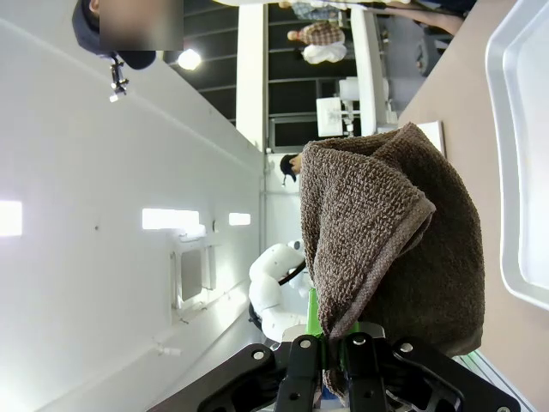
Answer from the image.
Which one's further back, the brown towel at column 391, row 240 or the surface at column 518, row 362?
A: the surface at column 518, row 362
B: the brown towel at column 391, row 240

A

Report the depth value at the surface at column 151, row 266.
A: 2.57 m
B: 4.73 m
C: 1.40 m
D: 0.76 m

A

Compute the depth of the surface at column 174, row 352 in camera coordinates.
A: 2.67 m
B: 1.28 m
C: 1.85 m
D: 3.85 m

A

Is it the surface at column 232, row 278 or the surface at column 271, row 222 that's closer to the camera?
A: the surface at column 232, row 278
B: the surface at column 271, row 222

A

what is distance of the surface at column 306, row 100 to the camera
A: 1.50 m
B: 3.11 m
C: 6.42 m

C

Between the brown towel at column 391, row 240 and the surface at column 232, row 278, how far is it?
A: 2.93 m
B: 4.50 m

B

